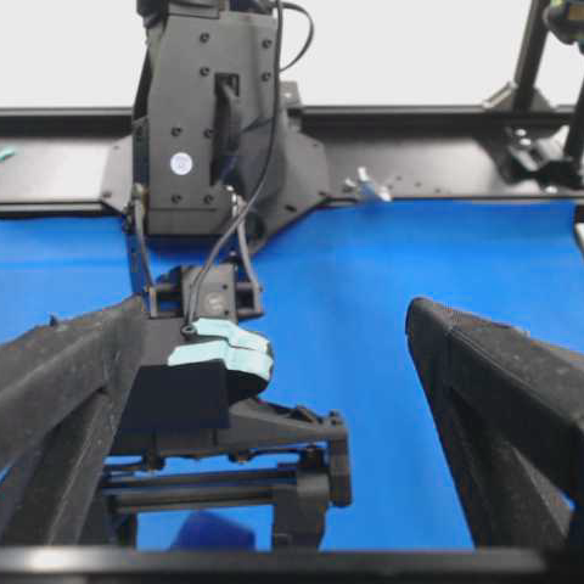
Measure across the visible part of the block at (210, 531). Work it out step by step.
Actual span ≈ 4.5 cm
Edges: (179, 531), (253, 531)
Span in pixels = 253 - 179 = 74 px
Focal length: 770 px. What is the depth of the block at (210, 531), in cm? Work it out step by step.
Distance = focal length * actual span / span in pixels = 770 * 4.5 / 74 = 46.8 cm
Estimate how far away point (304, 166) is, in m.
0.713
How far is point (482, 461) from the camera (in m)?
0.130
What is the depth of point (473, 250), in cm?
66.6
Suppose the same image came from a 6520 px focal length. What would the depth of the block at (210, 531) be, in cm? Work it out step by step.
Distance = focal length * actual span / span in pixels = 6520 * 4.5 / 74 = 396.5 cm
